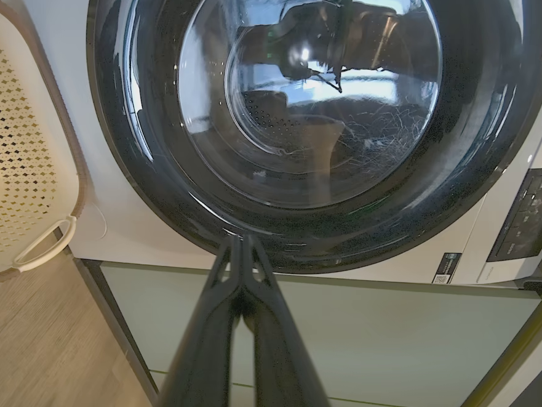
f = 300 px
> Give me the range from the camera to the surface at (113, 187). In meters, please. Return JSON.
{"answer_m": 0.45}
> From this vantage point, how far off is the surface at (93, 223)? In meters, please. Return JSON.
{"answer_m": 0.50}
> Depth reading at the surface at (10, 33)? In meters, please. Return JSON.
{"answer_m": 0.31}
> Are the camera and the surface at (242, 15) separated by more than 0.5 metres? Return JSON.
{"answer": false}
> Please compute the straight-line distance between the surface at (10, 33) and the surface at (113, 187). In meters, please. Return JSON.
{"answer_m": 0.24}
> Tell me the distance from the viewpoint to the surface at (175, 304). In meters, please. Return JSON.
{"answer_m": 0.60}
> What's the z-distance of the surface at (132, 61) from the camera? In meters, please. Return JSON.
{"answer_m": 0.33}
